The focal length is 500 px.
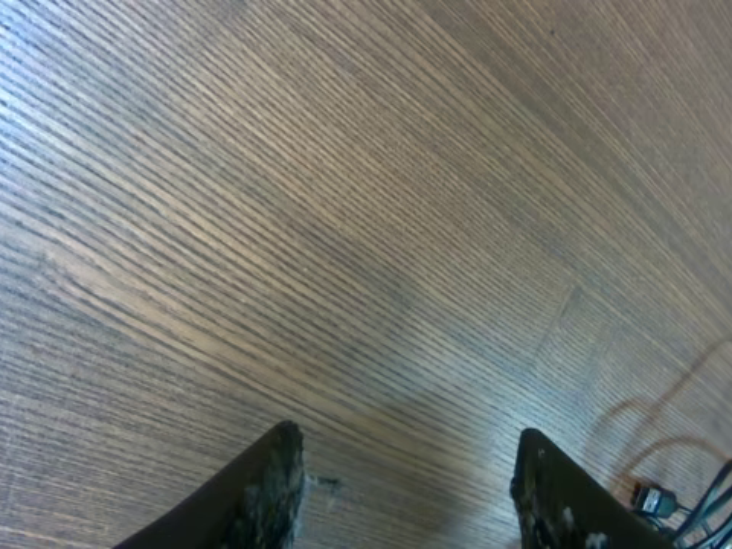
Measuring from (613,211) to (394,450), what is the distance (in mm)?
143

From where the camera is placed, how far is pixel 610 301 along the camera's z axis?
0.219 metres

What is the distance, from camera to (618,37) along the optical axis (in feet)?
0.679

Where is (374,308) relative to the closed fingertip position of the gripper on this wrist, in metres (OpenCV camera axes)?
(-0.006, -0.022, 0.076)

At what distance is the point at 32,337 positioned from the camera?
0.133 meters

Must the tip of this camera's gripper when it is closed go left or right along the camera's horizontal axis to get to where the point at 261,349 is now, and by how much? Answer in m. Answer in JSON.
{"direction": "left", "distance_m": 0.040}

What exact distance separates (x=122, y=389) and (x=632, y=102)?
9.02 inches

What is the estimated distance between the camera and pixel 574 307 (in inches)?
8.24

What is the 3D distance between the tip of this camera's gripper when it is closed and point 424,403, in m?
0.089

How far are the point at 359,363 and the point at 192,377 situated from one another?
5.2 centimetres

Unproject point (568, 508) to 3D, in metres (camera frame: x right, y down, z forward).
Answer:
(0.027, 0.031, 0.064)

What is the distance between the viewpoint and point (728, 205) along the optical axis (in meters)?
0.252

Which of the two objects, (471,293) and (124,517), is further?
(471,293)

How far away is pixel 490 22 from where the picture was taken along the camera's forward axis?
0.180 metres

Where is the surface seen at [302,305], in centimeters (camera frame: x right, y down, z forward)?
(-2.0, 1.0, 16.0)

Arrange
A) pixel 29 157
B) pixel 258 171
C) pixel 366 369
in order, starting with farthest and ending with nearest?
pixel 366 369, pixel 258 171, pixel 29 157

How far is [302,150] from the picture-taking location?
15.6 cm

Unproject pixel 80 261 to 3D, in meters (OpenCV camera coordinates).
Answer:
(-0.073, -0.003, 0.135)

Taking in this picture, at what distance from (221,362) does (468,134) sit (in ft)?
0.378

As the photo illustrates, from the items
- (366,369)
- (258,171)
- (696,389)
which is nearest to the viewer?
(258,171)

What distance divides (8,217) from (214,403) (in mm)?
71

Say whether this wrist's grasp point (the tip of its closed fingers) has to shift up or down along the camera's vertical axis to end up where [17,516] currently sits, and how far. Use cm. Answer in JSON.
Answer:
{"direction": "down", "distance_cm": 2.8}

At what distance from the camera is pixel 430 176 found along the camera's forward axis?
0.574 feet

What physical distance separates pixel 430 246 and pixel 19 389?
4.93 inches

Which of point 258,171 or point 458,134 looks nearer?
point 258,171

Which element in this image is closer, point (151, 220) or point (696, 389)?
point (151, 220)

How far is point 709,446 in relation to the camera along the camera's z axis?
26.3 centimetres
